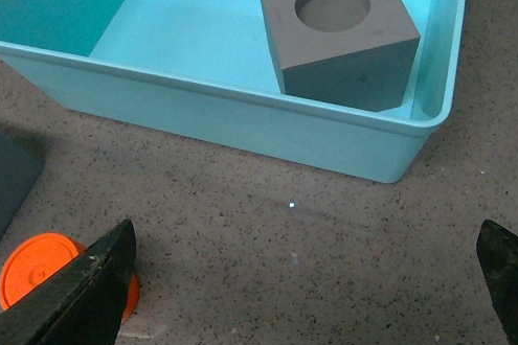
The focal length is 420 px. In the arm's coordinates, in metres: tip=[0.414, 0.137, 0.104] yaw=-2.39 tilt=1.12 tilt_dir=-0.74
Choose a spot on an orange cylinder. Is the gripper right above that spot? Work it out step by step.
Orange cylinder: at (39, 271)
Going straight down, the gripper lands at: (323, 343)
Gap right in the picture: about -0.144 m
Gap up in the picture: about 0.026 m
Picture right, in the arm's axes = (cos(yaw), sin(yaw)) = (cos(-2.39), sin(-2.39)) = (-0.731, -0.683)
Picture up, in the arm's axes = (-sin(yaw), cos(yaw)) = (0.683, -0.731)
Move = gap right * picture right + gap up * picture up = -0.144 * (-0.731, -0.683) + 0.026 * (0.683, -0.731) = (0.123, 0.079) m
Target = tip + move = (0.414, 0.137) + (0.123, 0.079) = (0.537, 0.216) m
Distance to move = sqrt(0.123^2 + 0.079^2) = 0.146 m
Lined up (within 0.02 m)? 0.146 >= 0.02, so no
